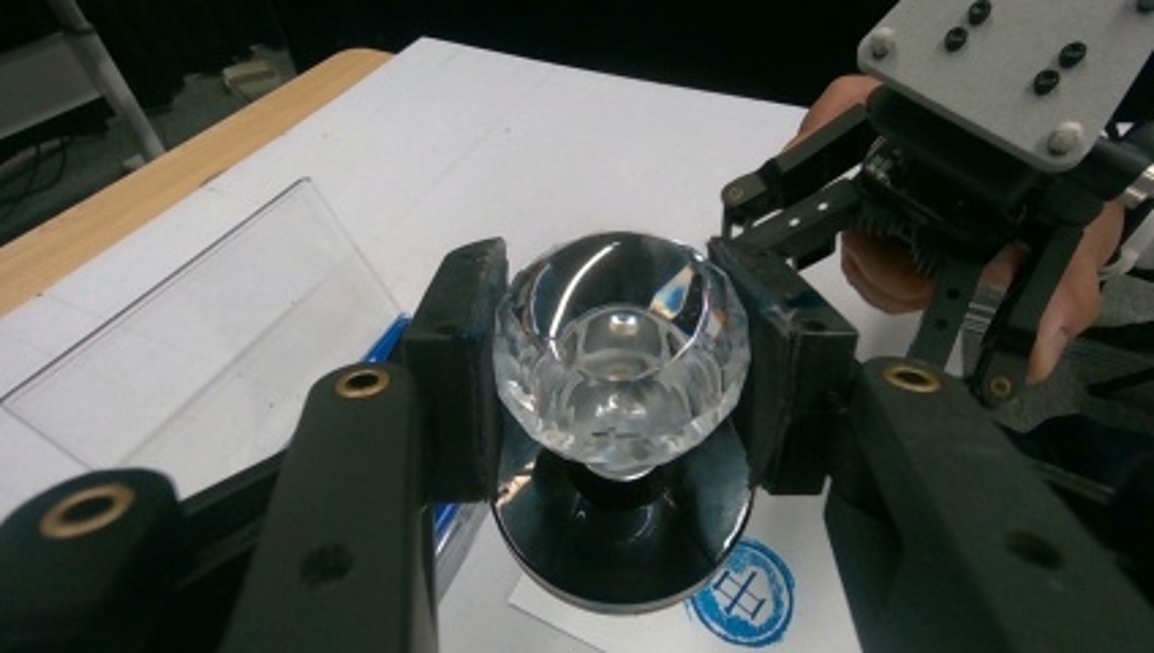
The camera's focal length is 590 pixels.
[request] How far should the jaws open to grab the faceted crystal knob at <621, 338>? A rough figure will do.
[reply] The real-world width of the faceted crystal knob at <621, 338> is close to 4 cm.
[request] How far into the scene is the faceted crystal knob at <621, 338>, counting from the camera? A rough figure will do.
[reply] The faceted crystal knob at <621, 338> has a depth from the camera of 9 cm.
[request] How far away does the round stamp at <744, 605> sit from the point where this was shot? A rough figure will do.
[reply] The range from the camera to the round stamp at <744, 605> is 23 cm.
